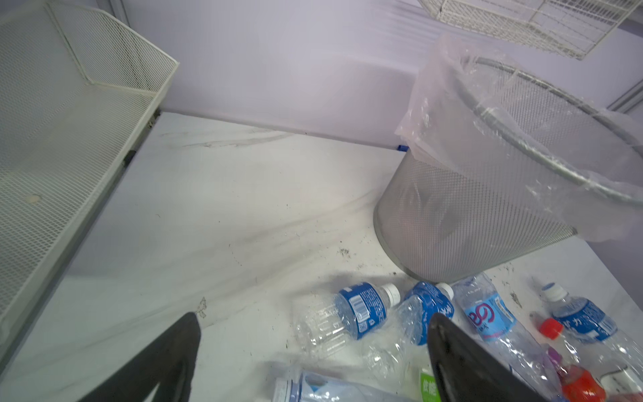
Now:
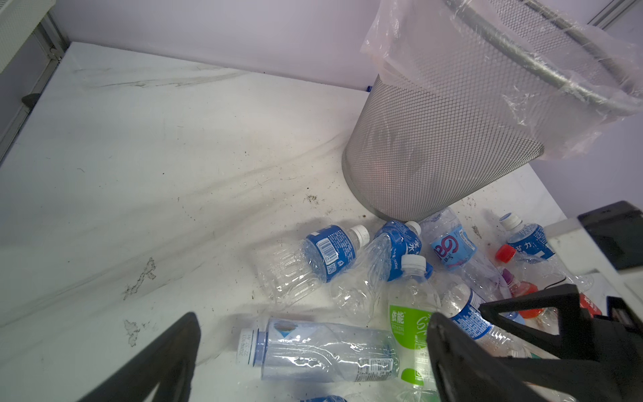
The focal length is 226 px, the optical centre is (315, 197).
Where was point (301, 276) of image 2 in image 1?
[334, 332]
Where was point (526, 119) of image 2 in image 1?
[552, 207]
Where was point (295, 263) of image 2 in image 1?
[329, 317]
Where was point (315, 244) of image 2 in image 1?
[348, 300]
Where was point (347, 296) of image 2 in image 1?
[377, 358]
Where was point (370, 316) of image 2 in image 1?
[400, 382]
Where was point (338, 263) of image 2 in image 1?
[369, 322]
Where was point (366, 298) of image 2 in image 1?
[396, 362]
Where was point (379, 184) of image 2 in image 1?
[410, 243]
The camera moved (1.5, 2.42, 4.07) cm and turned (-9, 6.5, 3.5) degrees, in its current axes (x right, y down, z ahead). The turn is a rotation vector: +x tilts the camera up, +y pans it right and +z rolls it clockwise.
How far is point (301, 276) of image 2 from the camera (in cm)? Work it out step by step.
In image 1: (334, 332)
Lens distortion: small, but non-square pixels can throw off triangulation
Depth ~ 32.5 cm
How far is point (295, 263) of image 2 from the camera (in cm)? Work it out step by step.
In image 1: (329, 317)
Lens distortion: small, but non-square pixels can throw off triangulation
Depth ~ 33.0 cm
